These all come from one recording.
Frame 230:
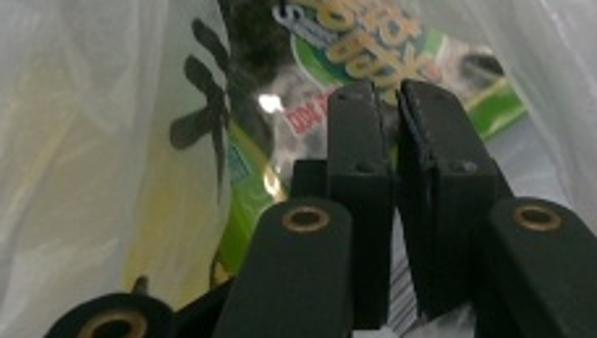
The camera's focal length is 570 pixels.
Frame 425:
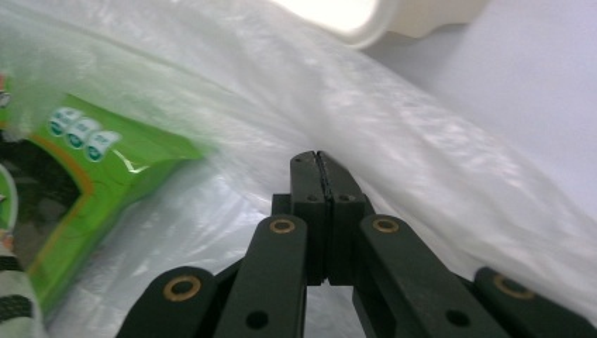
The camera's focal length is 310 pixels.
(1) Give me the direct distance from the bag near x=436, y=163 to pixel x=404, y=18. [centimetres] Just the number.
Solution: 5.3
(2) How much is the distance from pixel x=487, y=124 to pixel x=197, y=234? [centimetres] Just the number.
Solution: 11.1
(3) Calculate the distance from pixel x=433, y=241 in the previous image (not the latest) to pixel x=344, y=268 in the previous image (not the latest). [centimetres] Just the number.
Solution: 2.0
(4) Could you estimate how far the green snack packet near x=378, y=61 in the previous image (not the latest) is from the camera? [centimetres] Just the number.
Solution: 18.2
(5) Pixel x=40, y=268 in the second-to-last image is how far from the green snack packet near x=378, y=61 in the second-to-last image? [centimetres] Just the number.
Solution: 12.6
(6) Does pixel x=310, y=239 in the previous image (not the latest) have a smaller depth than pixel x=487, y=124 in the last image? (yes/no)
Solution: Yes
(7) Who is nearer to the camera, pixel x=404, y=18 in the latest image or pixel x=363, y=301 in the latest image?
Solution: pixel x=363, y=301 in the latest image
